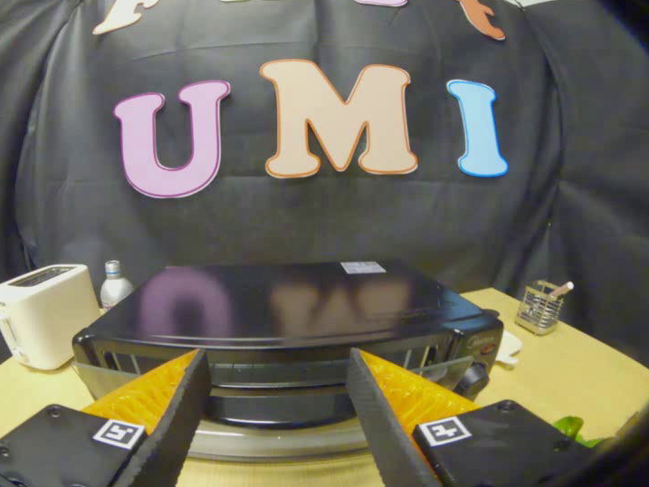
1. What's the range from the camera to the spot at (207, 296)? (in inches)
10.0in, roughly.
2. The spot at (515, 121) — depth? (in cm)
It's 65.7cm away.
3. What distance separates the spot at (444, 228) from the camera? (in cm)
The camera is 69.3cm from the spot at (444, 228).
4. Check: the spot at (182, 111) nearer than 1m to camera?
Yes.
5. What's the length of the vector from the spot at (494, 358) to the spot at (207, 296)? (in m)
0.264m
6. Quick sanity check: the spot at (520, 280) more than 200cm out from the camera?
No.
